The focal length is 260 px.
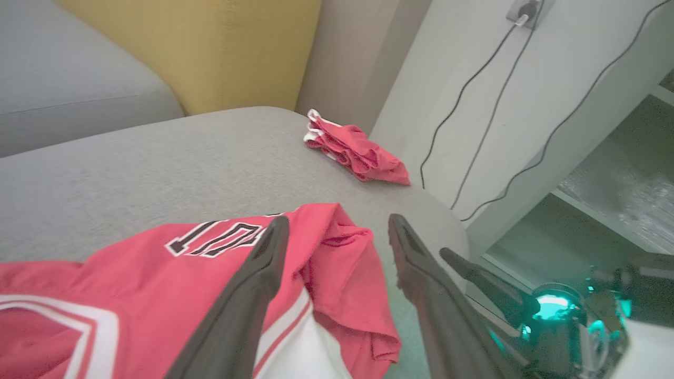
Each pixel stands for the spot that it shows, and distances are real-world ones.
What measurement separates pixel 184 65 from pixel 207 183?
384mm

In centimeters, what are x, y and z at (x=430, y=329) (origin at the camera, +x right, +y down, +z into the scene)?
(2.5, 3.4, 6.8)

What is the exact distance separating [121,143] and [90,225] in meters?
0.156

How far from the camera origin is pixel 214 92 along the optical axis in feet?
1.839

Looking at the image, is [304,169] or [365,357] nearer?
[365,357]

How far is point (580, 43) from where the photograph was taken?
0.629m

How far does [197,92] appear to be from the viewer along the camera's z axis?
0.561 metres

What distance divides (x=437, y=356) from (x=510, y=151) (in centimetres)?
93.5

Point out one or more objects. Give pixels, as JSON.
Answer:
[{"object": "shelf", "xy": [605, 211]}, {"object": "jersey", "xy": [131, 263]}]

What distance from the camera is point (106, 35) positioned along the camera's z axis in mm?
620

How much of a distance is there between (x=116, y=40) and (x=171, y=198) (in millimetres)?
631

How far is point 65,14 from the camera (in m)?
0.665

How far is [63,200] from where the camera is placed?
0.234m

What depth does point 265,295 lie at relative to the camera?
0.076m

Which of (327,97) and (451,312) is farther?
(327,97)

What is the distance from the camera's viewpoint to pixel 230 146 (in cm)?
40.6

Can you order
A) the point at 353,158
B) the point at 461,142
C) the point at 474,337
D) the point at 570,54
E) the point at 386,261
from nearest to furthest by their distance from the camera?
1. the point at 474,337
2. the point at 386,261
3. the point at 353,158
4. the point at 570,54
5. the point at 461,142

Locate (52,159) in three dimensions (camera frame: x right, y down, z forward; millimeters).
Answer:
(-320, -47, 273)
